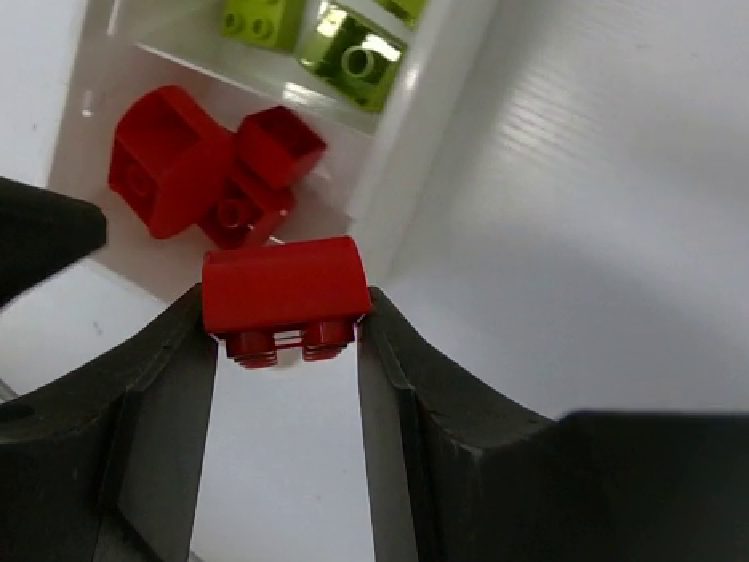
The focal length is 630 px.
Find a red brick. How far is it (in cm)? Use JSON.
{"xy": [282, 289], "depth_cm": 12.4}
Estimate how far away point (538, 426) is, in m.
0.07
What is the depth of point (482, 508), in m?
0.05
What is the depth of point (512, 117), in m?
0.27
